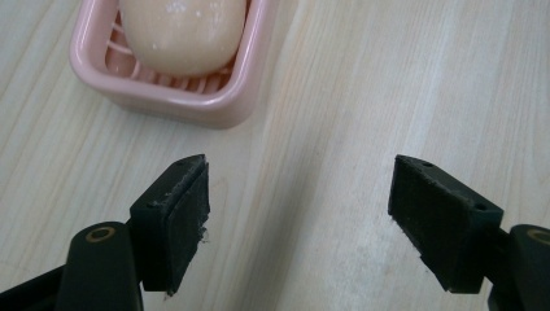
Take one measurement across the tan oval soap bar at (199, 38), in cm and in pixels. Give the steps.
True size ≈ 5.0 cm
Edge pixels: (126, 38), (240, 38)
Apparent size = 240 − 126 = 114 px
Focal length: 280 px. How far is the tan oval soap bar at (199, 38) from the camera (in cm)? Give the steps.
Depth = focal length × true size / apparent size = 280 × 5.0 / 114 = 12.3 cm
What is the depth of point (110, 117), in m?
0.157
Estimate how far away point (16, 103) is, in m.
0.158
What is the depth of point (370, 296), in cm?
14.8
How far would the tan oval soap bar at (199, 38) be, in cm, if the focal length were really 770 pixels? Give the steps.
Depth = focal length × true size / apparent size = 770 × 5.0 / 114 = 33.8 cm
